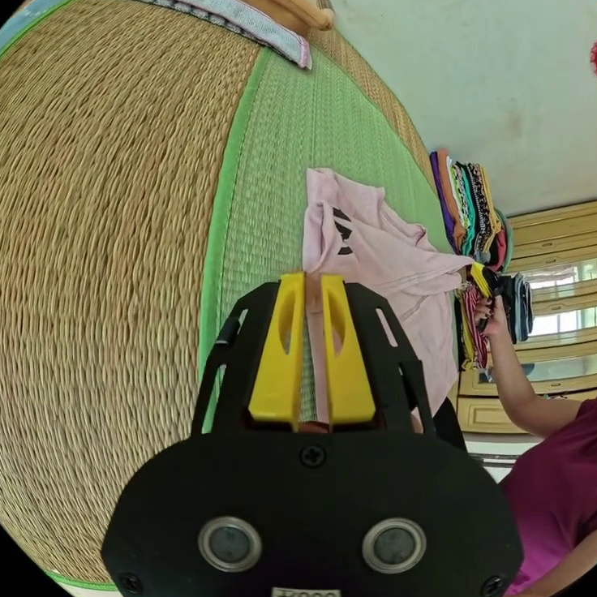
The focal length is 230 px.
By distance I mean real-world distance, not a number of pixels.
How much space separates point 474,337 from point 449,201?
0.71 meters

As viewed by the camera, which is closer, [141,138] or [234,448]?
[234,448]

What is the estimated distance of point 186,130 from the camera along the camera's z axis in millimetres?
166

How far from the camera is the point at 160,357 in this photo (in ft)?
0.49

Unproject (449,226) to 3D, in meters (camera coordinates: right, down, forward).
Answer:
(0.799, -0.371, 1.006)

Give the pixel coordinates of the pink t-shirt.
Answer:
(375,253)

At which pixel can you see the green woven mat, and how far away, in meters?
[277, 155], 0.243 meters

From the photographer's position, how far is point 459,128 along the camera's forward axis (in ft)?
2.70

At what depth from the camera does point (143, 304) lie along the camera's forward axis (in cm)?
14.3

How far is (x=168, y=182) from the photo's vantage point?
0.16m

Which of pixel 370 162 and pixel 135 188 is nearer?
pixel 135 188

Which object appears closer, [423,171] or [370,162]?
[370,162]

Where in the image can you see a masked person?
[594,455]

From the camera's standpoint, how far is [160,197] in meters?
0.15

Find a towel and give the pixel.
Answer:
[204,10]

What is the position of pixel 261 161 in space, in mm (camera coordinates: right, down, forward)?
(-43, -150, 224)

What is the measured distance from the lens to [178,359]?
0.16 m

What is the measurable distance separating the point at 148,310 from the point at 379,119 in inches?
28.92

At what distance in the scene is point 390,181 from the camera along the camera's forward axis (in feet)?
1.64

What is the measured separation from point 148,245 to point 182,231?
3.0 centimetres

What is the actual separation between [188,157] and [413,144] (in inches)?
39.47
